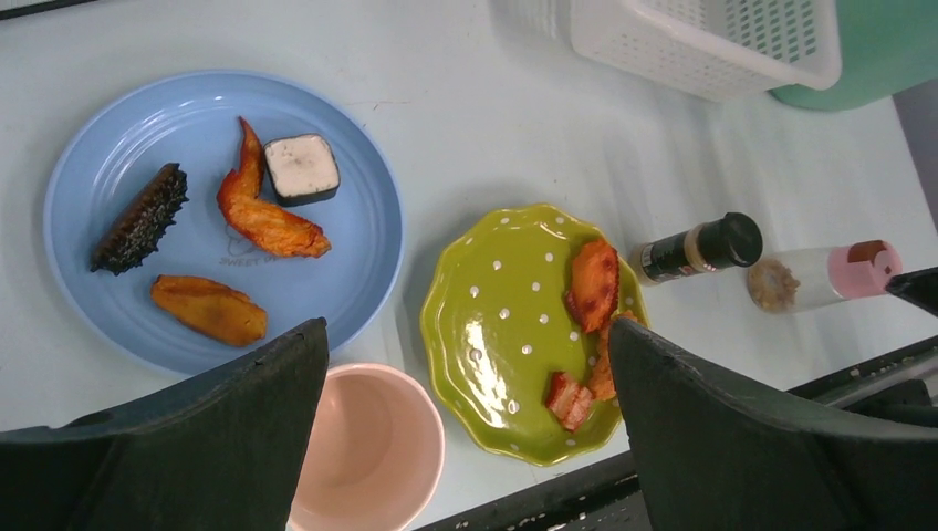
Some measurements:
In the image, does the blue plate @ column 111, row 144 appear up or down from the black-capped spice bottle?
A: up
B: down
-> A
To sit in the horizontal centre of the image, should the blue plate @ column 111, row 144 move right or left?
A: left
B: right
-> B
Could you check whether the gripper is right or left of the pink cup in this image?
A: left
B: right
-> B
For the black-capped spice bottle to end up horizontally centred in the image, which way sideways does it need to move?
A: left
B: right
-> A
As seen in the frame, should the pink cup be carried up or down to reach the black-capped spice bottle?
A: down
B: up
-> B
Determine whether the green dotted plate @ column 498, row 332 must be displaced right or left in the image frame to align with the gripper.
A: right
B: left
-> B
